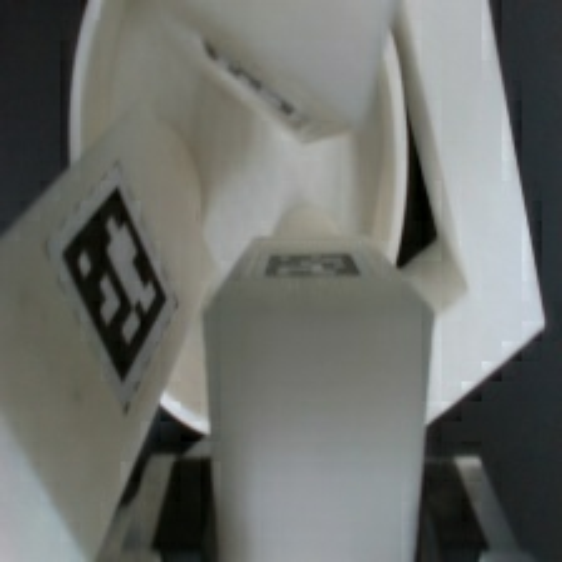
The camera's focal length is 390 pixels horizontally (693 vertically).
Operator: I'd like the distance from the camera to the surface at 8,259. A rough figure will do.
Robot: 8 cm
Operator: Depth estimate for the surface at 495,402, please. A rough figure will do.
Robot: 17 cm
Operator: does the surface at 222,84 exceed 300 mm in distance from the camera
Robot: no
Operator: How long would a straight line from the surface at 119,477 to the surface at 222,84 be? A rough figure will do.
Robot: 8 cm
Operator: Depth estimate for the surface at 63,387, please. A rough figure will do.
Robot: 8 cm
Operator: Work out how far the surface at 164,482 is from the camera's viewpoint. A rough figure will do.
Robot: 8 cm
